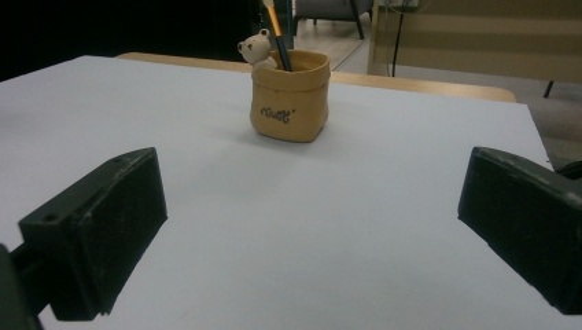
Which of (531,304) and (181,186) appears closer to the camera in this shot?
(531,304)

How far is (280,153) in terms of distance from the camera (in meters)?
0.302

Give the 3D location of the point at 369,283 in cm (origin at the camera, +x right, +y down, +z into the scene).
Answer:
(4.8, 7.1, 18.0)

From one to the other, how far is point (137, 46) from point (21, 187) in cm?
139.5

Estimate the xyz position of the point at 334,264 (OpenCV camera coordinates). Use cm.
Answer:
(2.9, 6.4, 19.2)

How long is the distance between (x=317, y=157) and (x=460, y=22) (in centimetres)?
135.5

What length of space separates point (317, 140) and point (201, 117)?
15.8 centimetres

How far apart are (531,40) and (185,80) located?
141.5 centimetres

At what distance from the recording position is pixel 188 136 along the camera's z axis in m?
0.338

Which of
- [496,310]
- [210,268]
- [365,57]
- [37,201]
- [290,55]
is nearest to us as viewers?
[496,310]

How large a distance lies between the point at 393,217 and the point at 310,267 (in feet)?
0.245

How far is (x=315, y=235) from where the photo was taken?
0.213 meters

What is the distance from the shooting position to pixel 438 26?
131.8 centimetres

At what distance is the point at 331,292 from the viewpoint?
0.581ft

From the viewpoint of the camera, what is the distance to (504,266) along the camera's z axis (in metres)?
0.183

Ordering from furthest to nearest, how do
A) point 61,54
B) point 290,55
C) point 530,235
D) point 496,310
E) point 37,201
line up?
point 61,54 > point 290,55 > point 37,201 > point 496,310 > point 530,235

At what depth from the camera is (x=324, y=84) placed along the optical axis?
292 mm

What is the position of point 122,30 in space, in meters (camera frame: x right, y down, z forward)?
(-0.773, -0.625, 1.368)

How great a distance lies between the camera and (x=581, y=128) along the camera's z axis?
1536mm

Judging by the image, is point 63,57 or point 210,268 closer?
point 210,268

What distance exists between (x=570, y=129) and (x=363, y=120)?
5.959 feet

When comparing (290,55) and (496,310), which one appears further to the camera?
(290,55)

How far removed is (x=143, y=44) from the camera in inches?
57.52
